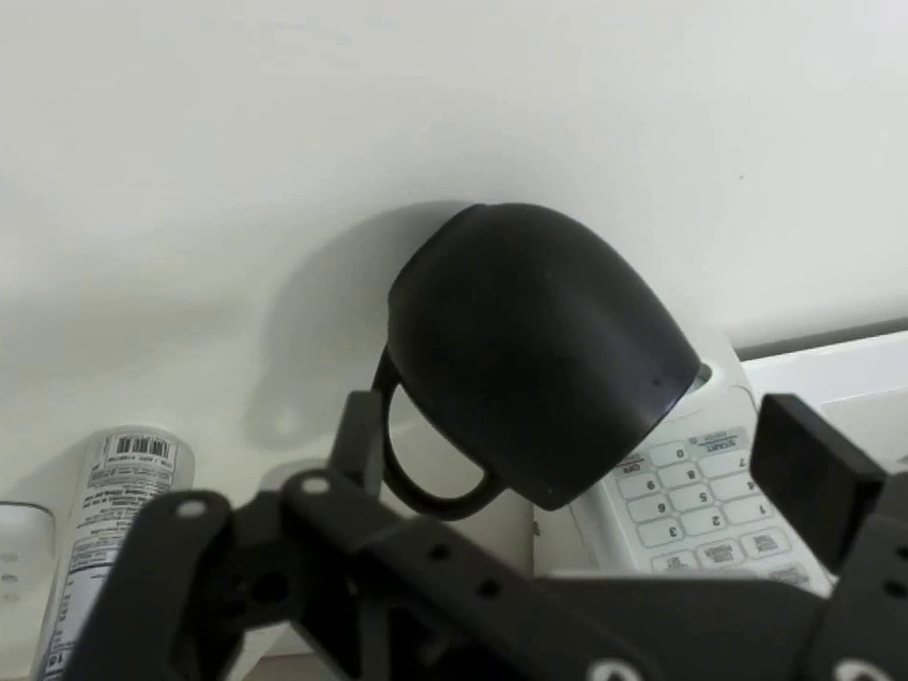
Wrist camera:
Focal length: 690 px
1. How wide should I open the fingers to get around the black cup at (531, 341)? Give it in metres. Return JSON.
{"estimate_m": 0.136}
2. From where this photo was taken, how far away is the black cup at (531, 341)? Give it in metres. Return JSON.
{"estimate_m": 0.240}
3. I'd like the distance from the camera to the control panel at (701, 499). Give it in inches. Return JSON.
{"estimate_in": 11.6}
